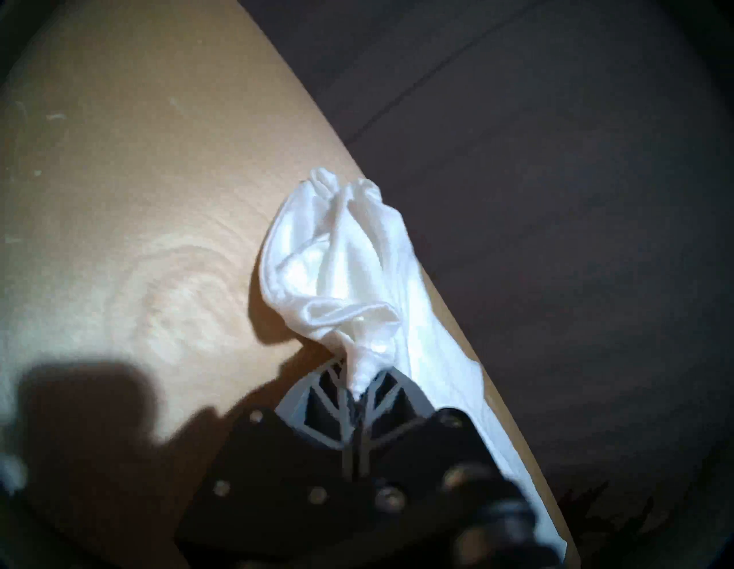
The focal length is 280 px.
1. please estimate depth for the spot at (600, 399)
Roughly 75.7 centimeters.
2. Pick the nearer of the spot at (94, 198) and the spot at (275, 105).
The spot at (94, 198).
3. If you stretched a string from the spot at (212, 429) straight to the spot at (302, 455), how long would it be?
Roughly 4.3 centimeters.
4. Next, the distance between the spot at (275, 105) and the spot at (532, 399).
Roughly 106.1 centimeters.
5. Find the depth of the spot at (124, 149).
Roughly 9.6 centimeters.
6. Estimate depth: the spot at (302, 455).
Roughly 6.4 centimeters.
